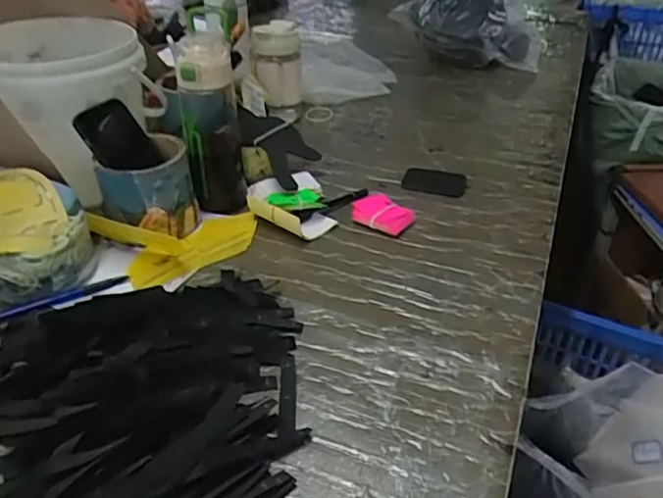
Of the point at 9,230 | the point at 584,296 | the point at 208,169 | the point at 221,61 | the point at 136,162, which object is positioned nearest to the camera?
the point at 9,230

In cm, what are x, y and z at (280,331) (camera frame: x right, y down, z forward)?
(-5.1, 8.2, 56.4)

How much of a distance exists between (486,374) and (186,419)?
0.868 feet

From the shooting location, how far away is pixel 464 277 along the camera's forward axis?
63.6 centimetres

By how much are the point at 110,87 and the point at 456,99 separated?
63.9 cm

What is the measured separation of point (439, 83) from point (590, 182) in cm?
49.6

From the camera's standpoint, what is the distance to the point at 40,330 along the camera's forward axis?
550mm

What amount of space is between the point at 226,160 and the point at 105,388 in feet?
1.25

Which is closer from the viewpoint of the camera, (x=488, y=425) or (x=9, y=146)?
(x=488, y=425)

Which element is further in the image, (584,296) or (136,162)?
(584,296)

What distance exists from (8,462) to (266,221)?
15.13 inches

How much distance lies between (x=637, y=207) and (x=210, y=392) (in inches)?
42.71

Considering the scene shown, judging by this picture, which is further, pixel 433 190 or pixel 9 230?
pixel 433 190

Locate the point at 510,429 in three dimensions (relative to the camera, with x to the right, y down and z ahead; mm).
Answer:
(147, 148, 468)

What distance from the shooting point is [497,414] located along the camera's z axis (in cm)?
48.1

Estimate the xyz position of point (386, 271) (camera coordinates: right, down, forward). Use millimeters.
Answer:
(63, 25, 648)

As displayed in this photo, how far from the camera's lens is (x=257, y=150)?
778mm

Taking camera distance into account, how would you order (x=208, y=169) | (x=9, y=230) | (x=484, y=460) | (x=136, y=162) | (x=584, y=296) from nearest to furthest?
(x=484, y=460)
(x=9, y=230)
(x=208, y=169)
(x=136, y=162)
(x=584, y=296)

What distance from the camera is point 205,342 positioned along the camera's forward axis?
0.52 meters

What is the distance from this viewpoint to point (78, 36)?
0.78 m

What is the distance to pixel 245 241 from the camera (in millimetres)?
693

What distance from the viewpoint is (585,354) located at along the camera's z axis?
86.8cm

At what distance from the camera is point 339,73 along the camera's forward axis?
3.868 feet
